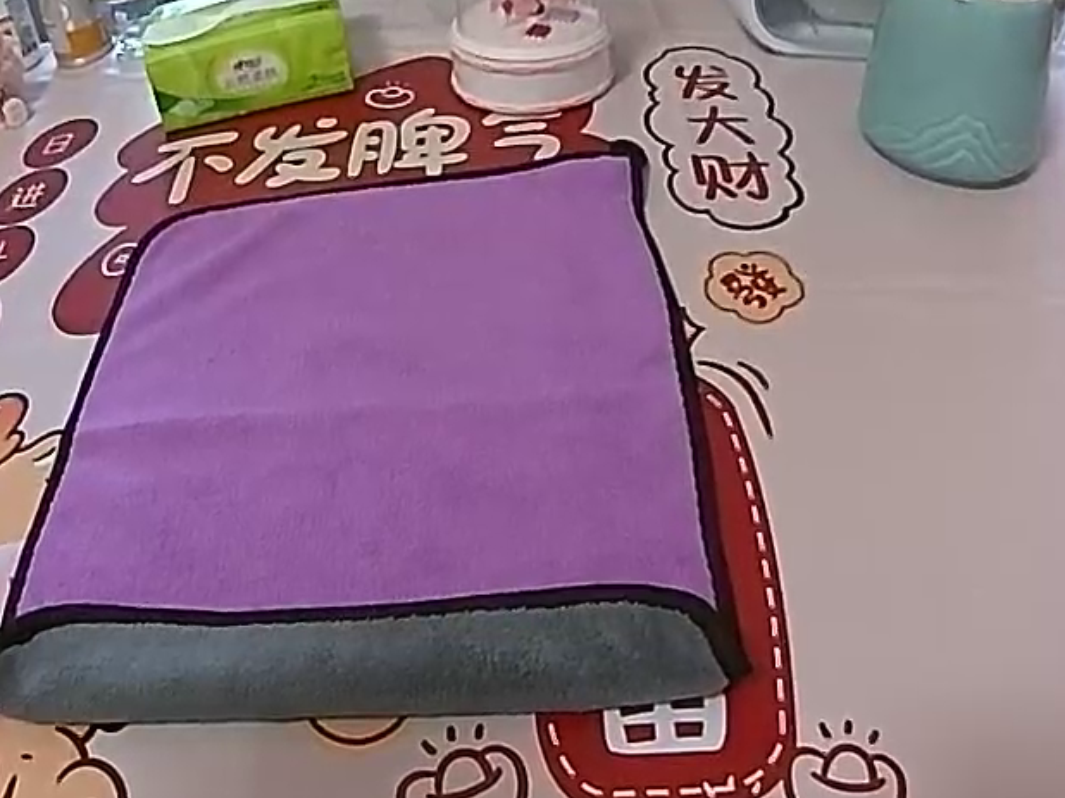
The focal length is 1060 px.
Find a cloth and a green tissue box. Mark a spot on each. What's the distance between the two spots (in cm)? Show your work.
Cloth: pixel (383, 438), depth: about 45.2 cm
Green tissue box: pixel (240, 49), depth: about 61.1 cm
Difference across the image: about 29.8 cm
Depth difference = 61.1 - 45.2 = 15.9 cm
Distance = sqrt(difference across the image^2 + depth difference^2) = sqrt(29.8^2 + 15.9^2) = 33.8 cm
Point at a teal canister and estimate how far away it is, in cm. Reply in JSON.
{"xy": [957, 73], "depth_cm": 49.7}
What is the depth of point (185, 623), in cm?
38.5
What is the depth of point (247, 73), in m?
0.62
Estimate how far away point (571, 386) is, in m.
0.46
